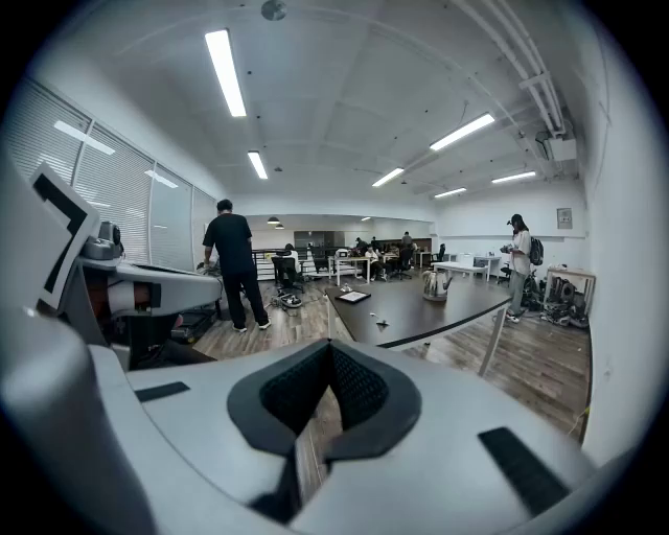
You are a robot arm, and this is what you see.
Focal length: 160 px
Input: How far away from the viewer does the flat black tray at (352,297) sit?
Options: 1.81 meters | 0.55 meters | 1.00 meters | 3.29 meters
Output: 1.00 meters
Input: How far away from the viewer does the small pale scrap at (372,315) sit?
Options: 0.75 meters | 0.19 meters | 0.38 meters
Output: 0.75 meters
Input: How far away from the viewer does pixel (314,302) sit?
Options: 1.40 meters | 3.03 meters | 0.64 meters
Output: 3.03 meters
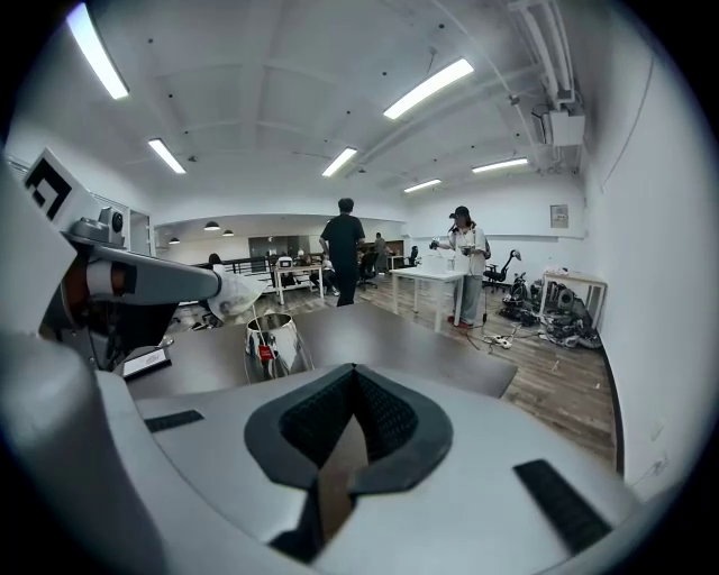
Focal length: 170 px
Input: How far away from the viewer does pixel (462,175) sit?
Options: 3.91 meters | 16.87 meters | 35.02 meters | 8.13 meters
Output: 3.91 meters
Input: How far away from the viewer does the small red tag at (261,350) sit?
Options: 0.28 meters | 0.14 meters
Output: 0.28 meters
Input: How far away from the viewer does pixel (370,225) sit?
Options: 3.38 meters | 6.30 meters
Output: 6.30 meters
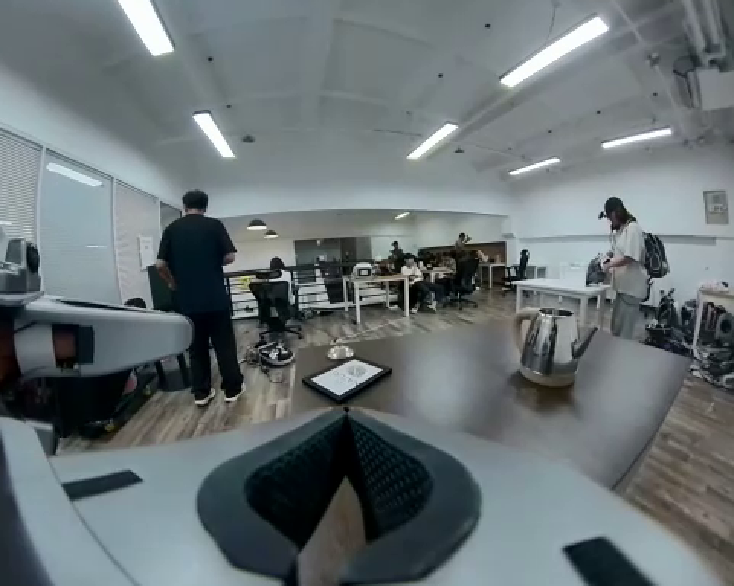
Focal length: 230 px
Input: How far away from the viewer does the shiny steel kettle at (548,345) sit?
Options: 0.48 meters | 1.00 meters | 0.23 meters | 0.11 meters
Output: 0.48 meters
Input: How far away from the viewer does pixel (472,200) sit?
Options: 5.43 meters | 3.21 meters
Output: 5.43 meters
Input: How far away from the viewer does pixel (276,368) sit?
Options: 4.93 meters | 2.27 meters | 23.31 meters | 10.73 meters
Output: 2.27 meters
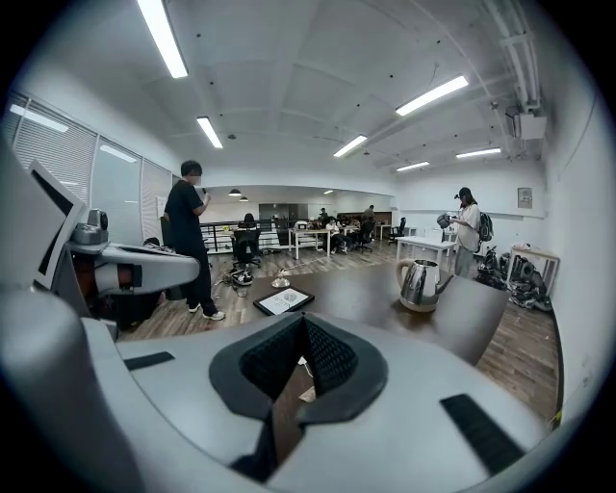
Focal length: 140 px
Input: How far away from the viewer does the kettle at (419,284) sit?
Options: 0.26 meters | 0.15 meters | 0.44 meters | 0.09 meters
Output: 0.44 meters
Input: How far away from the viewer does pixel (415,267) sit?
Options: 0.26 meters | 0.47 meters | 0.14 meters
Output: 0.47 meters
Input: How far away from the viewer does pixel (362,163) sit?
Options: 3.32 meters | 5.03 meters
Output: 5.03 meters
